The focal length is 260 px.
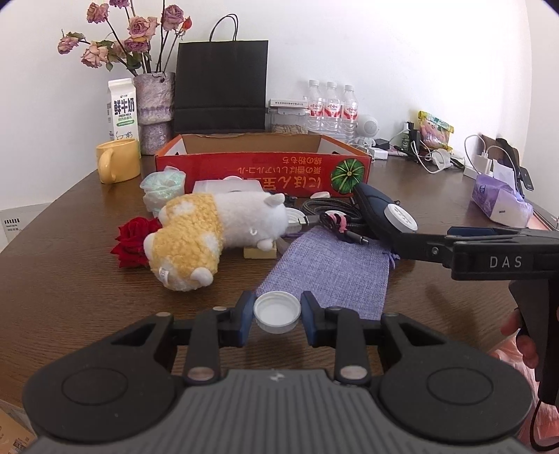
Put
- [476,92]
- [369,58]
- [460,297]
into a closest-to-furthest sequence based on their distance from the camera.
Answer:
[460,297], [369,58], [476,92]

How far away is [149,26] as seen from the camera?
0.418m

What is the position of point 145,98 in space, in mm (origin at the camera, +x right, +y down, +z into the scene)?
(-356, -364, 569)

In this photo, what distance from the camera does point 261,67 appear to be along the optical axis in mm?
602

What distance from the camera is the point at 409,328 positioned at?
83 mm

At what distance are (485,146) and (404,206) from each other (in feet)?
3.443

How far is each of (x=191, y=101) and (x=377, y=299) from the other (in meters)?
0.671

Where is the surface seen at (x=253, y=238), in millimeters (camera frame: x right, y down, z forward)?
(-22, 4, 229)

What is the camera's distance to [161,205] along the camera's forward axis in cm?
29.2

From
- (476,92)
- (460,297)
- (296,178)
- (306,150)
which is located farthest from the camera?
(476,92)

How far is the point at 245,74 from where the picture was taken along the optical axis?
0.609 meters

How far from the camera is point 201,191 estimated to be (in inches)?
11.11

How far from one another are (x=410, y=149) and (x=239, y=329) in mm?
968

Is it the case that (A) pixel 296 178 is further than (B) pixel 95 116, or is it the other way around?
(B) pixel 95 116

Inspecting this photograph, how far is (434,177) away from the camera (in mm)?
632

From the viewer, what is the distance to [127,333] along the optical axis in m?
0.075

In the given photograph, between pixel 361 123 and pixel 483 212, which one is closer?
pixel 483 212

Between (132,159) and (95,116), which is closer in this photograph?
(132,159)

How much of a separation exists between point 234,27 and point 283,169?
1.988ft

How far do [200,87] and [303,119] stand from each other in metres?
0.306

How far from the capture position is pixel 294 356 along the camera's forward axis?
0.156 m

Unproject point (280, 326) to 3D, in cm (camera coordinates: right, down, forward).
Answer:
(0.1, 4.7, 12.7)

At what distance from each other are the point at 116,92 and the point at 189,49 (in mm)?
228
